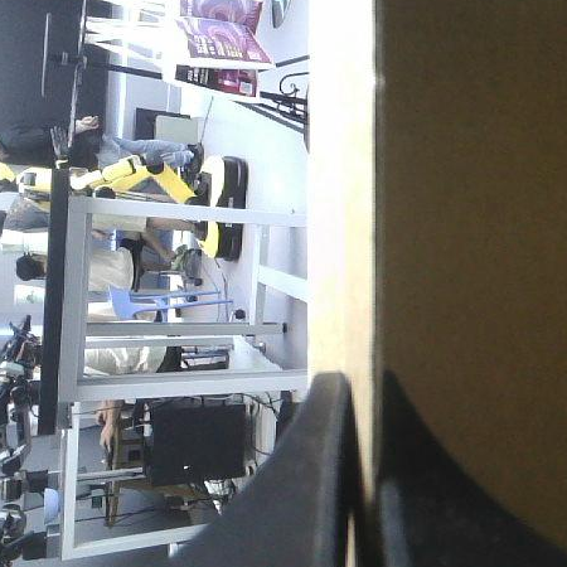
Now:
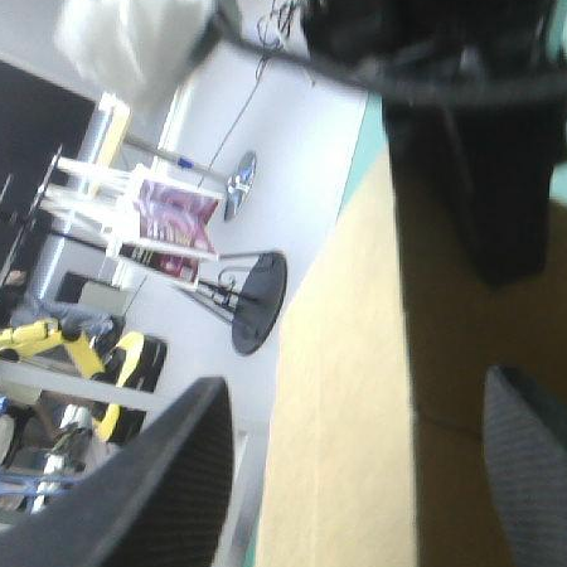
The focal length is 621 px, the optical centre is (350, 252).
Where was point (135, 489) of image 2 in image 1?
on the gripper
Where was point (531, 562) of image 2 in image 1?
on the gripper
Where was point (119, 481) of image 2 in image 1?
on the gripper
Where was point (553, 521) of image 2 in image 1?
on the gripper
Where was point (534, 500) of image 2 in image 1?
on the gripper
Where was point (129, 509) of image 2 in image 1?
on the gripper
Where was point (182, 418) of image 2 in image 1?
on the gripper
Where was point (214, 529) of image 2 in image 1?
on the gripper
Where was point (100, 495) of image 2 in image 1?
on the gripper
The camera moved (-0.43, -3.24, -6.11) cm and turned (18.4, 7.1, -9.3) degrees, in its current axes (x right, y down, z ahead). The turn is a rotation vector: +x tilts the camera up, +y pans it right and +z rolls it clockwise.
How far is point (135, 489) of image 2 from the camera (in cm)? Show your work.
In image 1: it moves with the camera, so can't triangulate
Depth ~ 7.9 cm
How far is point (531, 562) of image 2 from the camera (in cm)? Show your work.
In image 1: it moves with the camera, so can't triangulate
Depth ~ 9.5 cm
